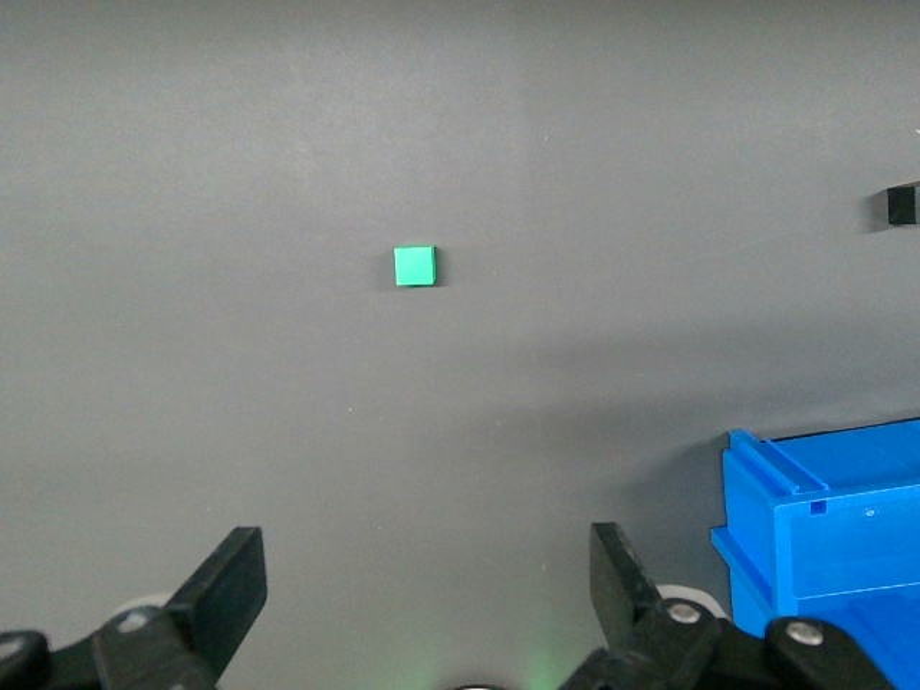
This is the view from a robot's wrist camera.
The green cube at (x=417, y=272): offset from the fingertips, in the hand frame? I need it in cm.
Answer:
left: 3.5 centimeters, up: 10.4 centimeters, forward: 37.4 centimeters
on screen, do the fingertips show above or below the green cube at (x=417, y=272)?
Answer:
below
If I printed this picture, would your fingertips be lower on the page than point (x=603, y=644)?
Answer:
no
